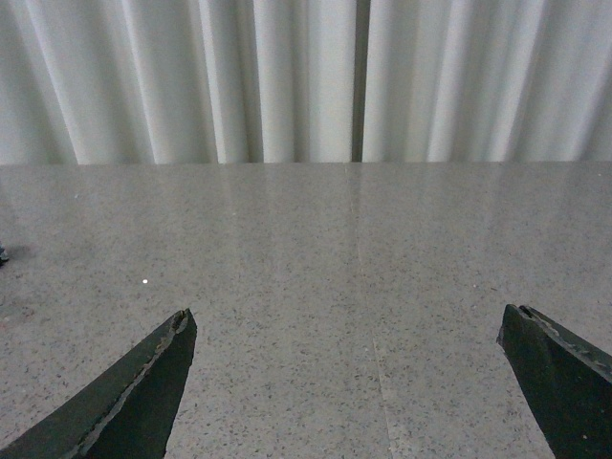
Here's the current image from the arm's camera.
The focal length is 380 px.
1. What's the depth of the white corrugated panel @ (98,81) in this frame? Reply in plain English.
26.1in, roughly.
